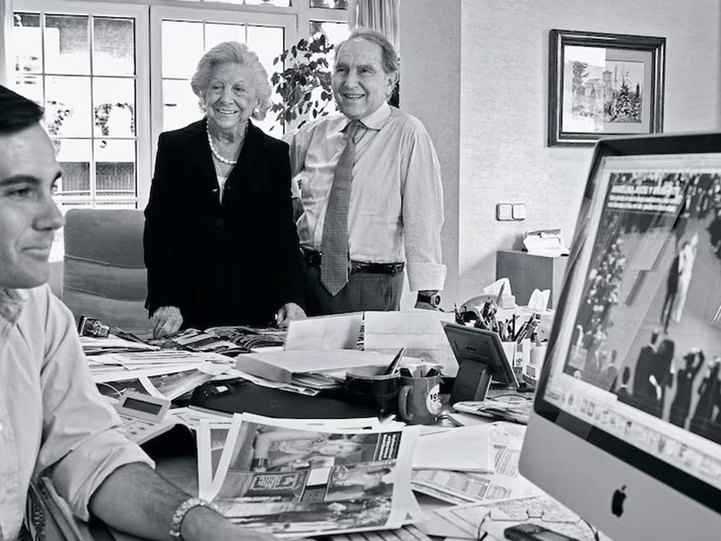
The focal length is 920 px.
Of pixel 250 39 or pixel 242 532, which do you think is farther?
pixel 250 39

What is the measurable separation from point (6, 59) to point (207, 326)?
367cm

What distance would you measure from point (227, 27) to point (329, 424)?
5.25 meters

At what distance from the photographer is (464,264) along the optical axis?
4854mm

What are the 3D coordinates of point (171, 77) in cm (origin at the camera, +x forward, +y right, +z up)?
(608, -124, 126)

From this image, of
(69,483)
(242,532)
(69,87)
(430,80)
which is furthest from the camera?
(69,87)

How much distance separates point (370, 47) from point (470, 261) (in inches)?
78.2

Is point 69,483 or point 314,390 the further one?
point 314,390

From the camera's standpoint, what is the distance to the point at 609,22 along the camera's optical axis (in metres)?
5.23

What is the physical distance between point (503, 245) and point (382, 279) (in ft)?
6.32

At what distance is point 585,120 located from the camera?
5175 millimetres

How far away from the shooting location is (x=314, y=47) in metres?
5.32

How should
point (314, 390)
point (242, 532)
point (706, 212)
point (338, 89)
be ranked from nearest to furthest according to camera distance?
point (706, 212)
point (242, 532)
point (314, 390)
point (338, 89)

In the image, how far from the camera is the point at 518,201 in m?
4.98

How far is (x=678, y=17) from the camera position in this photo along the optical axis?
5.40 m

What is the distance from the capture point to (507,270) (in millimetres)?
4817

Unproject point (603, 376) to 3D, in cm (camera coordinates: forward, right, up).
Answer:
(95, 25, -11)

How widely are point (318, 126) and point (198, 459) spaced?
215 centimetres

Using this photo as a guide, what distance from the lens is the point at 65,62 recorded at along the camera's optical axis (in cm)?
587

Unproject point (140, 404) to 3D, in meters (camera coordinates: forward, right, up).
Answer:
(1.51, -0.36, -0.22)

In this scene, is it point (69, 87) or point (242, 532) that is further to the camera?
point (69, 87)

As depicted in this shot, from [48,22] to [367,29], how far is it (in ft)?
11.2

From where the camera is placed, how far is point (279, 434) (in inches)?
51.0
